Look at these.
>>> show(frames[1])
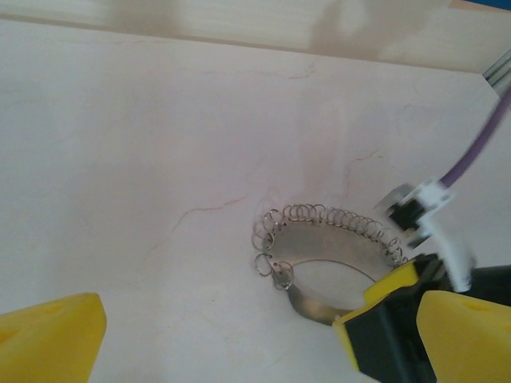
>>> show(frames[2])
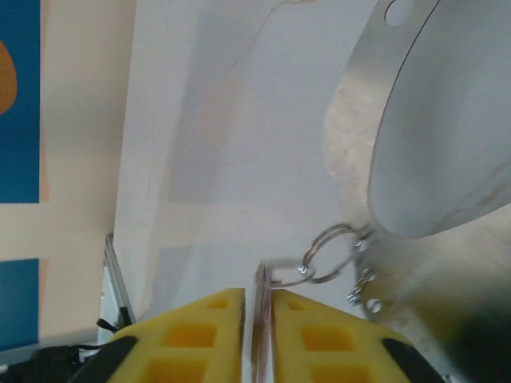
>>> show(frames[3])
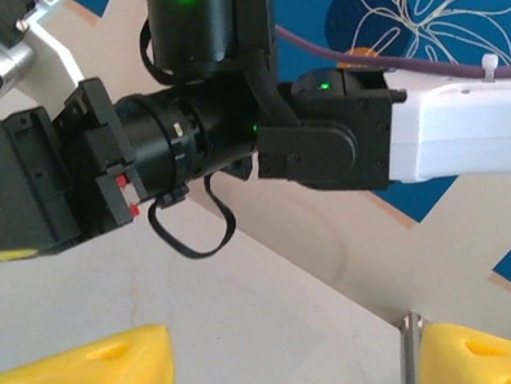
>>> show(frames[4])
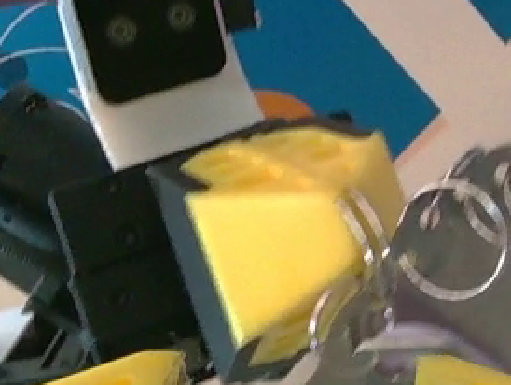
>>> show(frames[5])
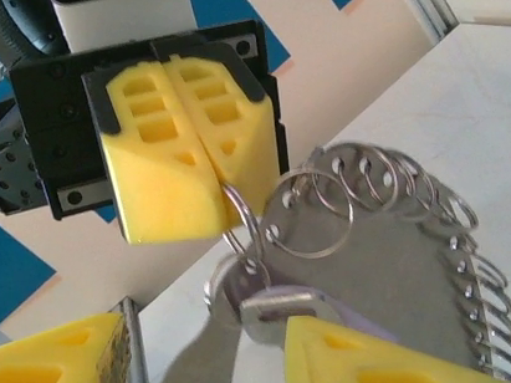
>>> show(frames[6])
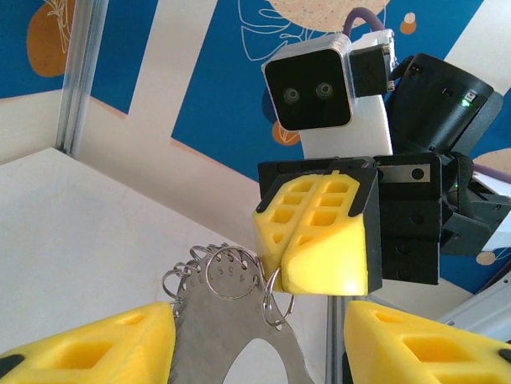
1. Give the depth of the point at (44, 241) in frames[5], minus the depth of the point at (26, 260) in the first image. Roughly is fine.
52 centimeters
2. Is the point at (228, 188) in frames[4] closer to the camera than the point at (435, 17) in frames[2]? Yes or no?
no
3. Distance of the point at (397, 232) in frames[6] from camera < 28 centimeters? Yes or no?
yes
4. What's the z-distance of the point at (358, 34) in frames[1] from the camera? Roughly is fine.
around 56 centimeters
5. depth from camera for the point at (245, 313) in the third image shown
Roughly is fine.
around 58 centimeters
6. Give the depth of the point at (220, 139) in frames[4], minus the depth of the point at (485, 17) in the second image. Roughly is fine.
12 centimeters
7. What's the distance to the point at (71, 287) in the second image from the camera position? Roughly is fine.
around 70 centimeters
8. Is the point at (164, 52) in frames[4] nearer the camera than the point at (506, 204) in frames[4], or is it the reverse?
the point at (506, 204) in frames[4]
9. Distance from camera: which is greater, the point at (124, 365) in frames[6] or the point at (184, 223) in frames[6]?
the point at (184, 223) in frames[6]
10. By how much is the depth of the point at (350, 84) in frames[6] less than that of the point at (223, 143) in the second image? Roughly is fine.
7 centimeters
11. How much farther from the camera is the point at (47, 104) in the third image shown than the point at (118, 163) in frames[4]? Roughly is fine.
4 centimeters
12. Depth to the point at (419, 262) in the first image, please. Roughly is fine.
around 26 centimeters
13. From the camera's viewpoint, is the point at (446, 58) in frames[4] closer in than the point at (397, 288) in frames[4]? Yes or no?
no
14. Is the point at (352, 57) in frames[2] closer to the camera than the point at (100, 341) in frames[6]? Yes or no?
no
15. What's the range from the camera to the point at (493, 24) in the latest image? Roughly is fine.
around 55 centimeters
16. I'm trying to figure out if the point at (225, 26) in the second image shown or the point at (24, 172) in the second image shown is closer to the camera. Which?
the point at (225, 26) in the second image shown
